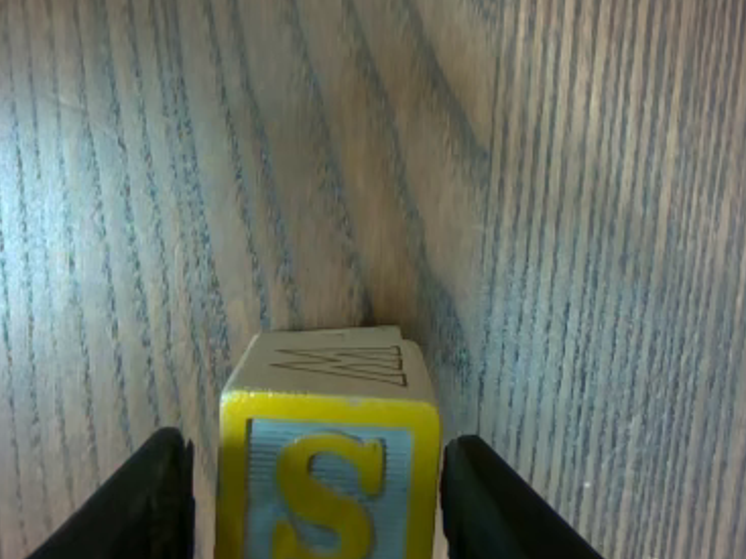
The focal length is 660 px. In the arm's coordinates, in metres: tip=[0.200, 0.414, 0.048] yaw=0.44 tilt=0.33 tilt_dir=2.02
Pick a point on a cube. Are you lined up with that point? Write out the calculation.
Cube: pixel (330, 419)
Spot straight below the gripper: (334, 467)
Gap right in the image: about -0.001 m
Gap up in the image: about 0.010 m
Image right, in the arm's axes = (cos(yaw), sin(yaw)) = (cos(0.44), sin(0.44)) = (0.905, 0.426)
Image up, in the arm's axes = (-sin(yaw), cos(yaw)) = (-0.426, 0.905)
Move = gap right * image right + gap up * image up = -0.001 * (0.905, 0.426) + 0.010 * (-0.426, 0.905) = (-0.005, 0.009) m
Goal = tip + move = (0.200, 0.414) + (-0.005, 0.009) = (0.195, 0.423) m
Length of the move = sqrt((-0.005)^2 + 0.009^2) = 0.010 m
Lined up (within 0.02 m)? 0.010 < 0.02, so yes
